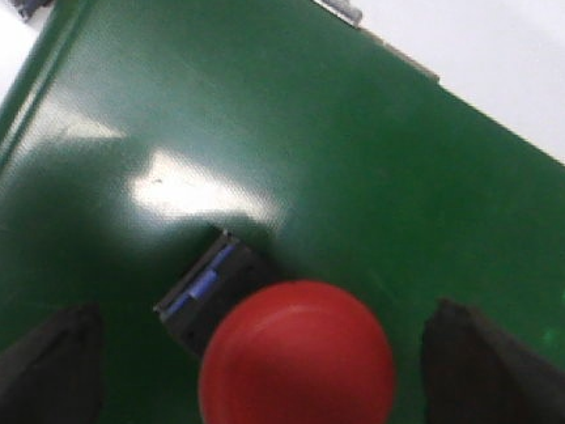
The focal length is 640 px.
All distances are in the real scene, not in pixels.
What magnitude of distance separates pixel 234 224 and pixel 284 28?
0.201ft

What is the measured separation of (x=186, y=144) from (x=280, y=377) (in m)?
0.08

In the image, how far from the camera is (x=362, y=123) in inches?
8.03

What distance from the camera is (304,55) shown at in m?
0.20

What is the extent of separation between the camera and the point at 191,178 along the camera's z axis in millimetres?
191

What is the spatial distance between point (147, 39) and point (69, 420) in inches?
4.71

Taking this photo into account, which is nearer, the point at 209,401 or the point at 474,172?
the point at 209,401

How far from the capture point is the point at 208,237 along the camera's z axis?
7.60 inches

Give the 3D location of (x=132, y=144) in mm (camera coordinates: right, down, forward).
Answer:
(-43, -20, 186)

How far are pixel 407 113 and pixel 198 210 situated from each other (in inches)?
2.92

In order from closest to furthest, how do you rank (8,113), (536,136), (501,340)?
(501,340) < (8,113) < (536,136)

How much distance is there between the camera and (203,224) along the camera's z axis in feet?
0.63

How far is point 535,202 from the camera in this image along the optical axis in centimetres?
22.3

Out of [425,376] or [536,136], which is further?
[536,136]

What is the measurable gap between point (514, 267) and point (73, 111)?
0.496 ft

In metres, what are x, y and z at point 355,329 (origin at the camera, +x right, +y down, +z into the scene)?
(0.016, 0.026, 0.144)

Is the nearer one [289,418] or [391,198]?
[289,418]

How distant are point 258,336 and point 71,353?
0.167 ft

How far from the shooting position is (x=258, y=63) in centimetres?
19.4

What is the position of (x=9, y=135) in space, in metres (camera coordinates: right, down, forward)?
(-0.076, -0.021, 0.178)

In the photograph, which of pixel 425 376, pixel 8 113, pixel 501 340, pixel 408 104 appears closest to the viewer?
pixel 501 340

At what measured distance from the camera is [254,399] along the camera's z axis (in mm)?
137

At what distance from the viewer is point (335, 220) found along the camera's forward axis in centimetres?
20.4
